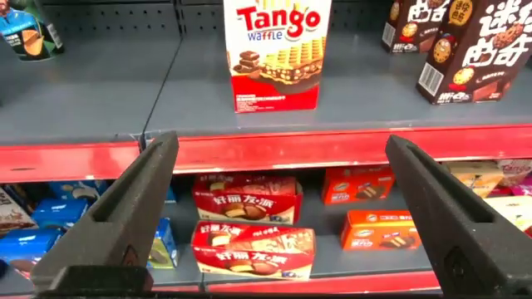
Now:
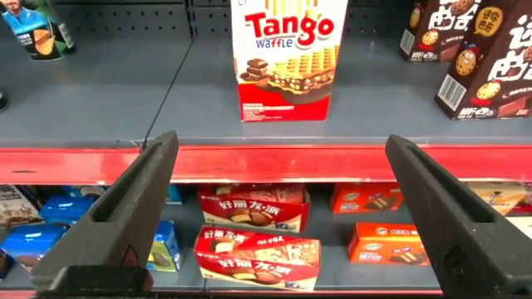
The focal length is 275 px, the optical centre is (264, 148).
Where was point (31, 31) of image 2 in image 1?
[19, 32]
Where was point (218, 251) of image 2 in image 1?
[215, 244]
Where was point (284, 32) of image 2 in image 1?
[274, 25]
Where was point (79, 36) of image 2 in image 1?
[67, 37]
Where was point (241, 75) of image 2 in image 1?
[234, 68]
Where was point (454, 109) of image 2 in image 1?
[433, 94]
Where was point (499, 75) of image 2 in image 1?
[472, 61]
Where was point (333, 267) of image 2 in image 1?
[327, 254]
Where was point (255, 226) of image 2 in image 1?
[250, 220]
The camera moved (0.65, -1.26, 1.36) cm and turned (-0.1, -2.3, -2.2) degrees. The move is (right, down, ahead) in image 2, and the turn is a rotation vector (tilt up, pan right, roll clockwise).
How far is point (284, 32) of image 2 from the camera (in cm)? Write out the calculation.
Same point in image 1: (274, 25)
Lens distortion: small
Corrected for the turn = (274, 25) rotated by (0.1, 2.3, 2.2) degrees = (290, 25)
Parallax in y = 25 - 32 = -7 px, too small to triangulate
Depth ~ 23.7 cm
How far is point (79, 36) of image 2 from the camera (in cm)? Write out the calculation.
Same point in image 1: (67, 37)
Lens distortion: small
Corrected for the turn = (67, 37) rotated by (0.1, 2.3, 2.2) degrees = (87, 32)
Parallax in x = 87 - 79 = 8 px, too small to triangulate
Depth ~ 48.5 cm
